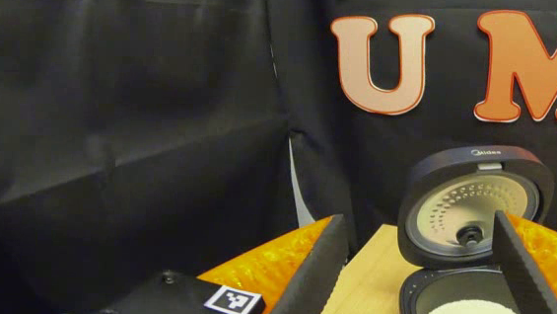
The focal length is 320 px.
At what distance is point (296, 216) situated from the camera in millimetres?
1244

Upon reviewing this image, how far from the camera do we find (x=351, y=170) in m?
1.11

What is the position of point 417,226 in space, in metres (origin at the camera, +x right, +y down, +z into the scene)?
(0.190, 0.123, 0.422)

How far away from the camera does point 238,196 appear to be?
3.237ft

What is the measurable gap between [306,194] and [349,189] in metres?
0.17

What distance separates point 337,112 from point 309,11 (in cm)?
39.9

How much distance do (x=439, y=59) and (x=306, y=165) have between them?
2.120 feet

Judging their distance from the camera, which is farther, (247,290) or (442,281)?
(442,281)

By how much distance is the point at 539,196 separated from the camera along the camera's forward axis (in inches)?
12.87

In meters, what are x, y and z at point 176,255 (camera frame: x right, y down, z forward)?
(-0.311, 0.316, 0.824)

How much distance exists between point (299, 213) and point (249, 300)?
3.889ft

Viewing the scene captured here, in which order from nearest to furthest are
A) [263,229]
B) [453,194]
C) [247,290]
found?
[247,290] < [453,194] < [263,229]

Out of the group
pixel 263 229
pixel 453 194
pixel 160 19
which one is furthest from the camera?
pixel 263 229

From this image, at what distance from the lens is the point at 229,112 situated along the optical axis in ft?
3.09

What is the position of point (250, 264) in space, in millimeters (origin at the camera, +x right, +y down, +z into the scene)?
(-15, 49, 124)

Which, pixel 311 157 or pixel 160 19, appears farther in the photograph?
pixel 311 157

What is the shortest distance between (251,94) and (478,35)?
708 millimetres

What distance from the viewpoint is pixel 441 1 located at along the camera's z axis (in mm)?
616

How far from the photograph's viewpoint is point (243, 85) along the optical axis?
0.98 m

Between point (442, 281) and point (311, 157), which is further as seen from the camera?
point (311, 157)

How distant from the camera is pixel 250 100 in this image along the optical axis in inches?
39.63

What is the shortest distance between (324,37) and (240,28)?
282mm

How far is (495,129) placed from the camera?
0.65m
